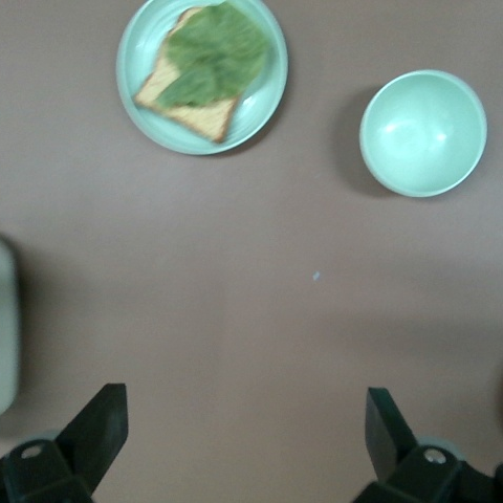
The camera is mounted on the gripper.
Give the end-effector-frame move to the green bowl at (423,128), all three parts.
Approximately 19.1 cm right, 18.6 cm up and 33.9 cm forward.
